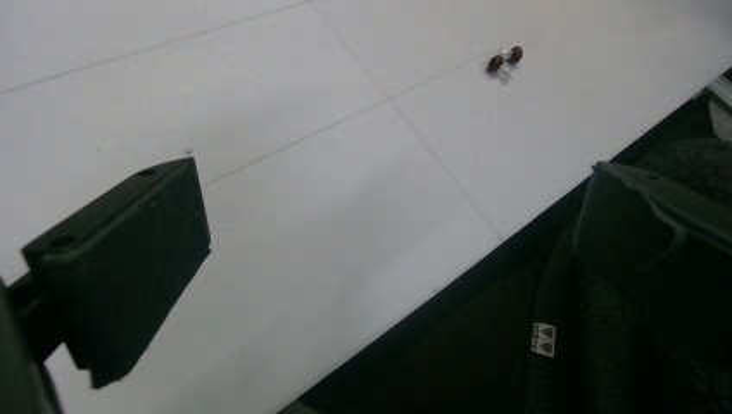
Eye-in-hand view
Say which is more distant from the camera: the surface at <327, 375> or the beads near <504, 57>.
A) the surface at <327, 375>
B) the beads near <504, 57>
-> B)
Say which is more distant from the camera: the surface at <618, 314> or the surface at <18, 261>.
A) the surface at <18, 261>
B) the surface at <618, 314>
-> B)
Say which is more distant from the camera: the surface at <629, 269> or the surface at <61, 125>.
A) the surface at <629, 269>
B) the surface at <61, 125>
-> B)
Say which is more distant from the camera: the surface at <646, 297> or the surface at <394, 90>.
A) the surface at <394, 90>
B) the surface at <646, 297>
-> A)
